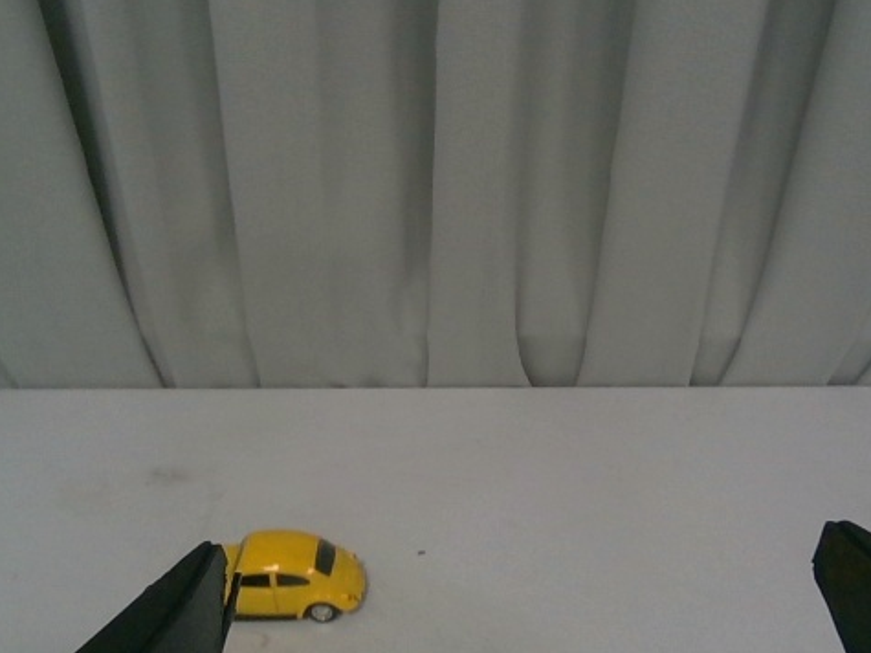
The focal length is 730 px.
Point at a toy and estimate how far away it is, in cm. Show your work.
Position in the image: (288, 575)
Opposite edges: (293, 617), (296, 531)
Apparent span = √((296 − 293)² + (617 − 531)²) = 86 px
Actual span ≈ 4.6 cm
Distance from the camera = focal length × actual span / apparent span = 730 × 4.6 / 86 = 39.0 cm
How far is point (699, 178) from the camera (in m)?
0.472
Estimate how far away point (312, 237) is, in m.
0.491
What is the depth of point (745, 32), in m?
0.418
